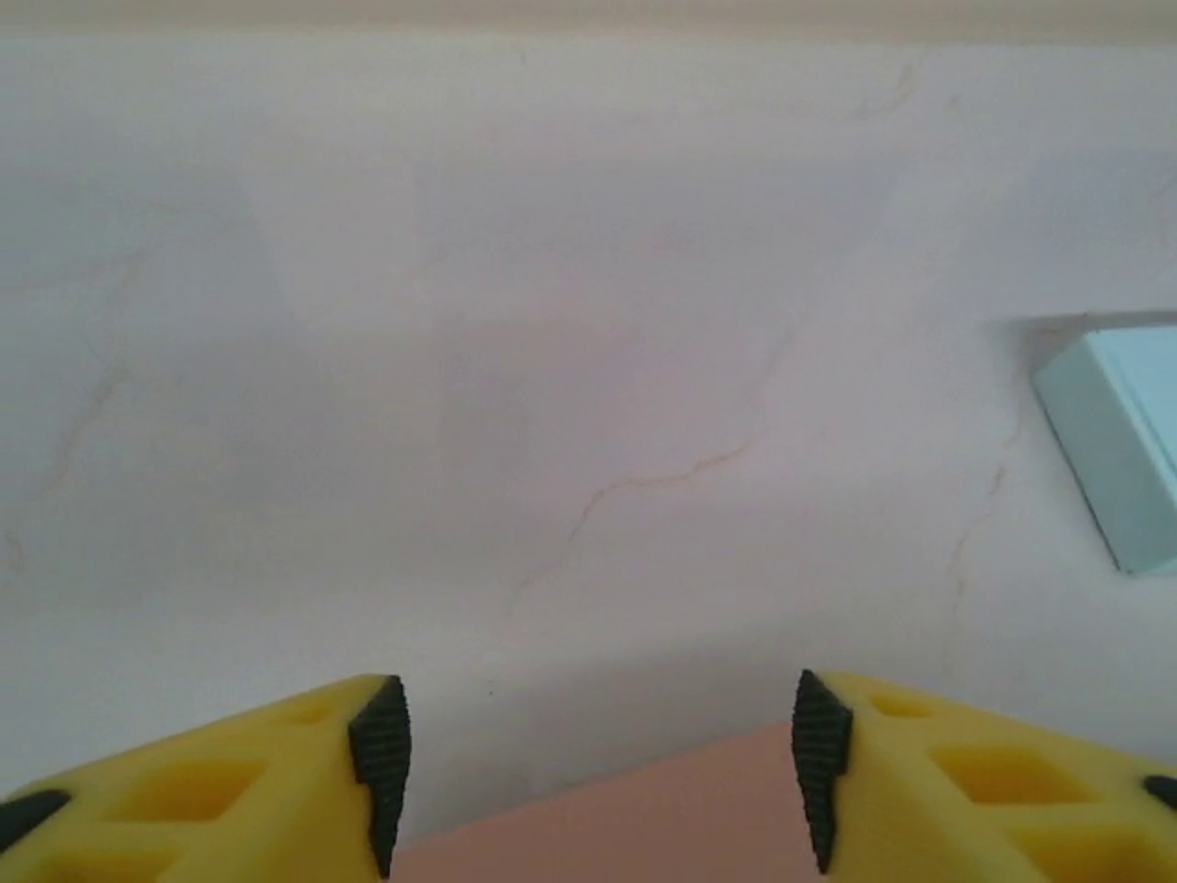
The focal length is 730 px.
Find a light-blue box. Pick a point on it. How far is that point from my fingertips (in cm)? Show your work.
Where the fingertips would meet: at (601, 709), depth ≈ 9.4 cm
Light-blue box: at (1109, 387), depth ≈ 30.7 cm
Forward = object depth - fingertip depth = 30.7 - 9.4 = 21.3 cm
Right of the fingertips ≈ 22.2 cm
Down from the fingertips ≈ -5.8 cm
Straight-line distance = √(forward² + right² + down²) = √(21.3² + 22.2² + (-5.8)²) = 31.3 cm
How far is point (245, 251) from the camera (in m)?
0.332
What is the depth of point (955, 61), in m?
0.460
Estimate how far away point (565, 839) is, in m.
0.243
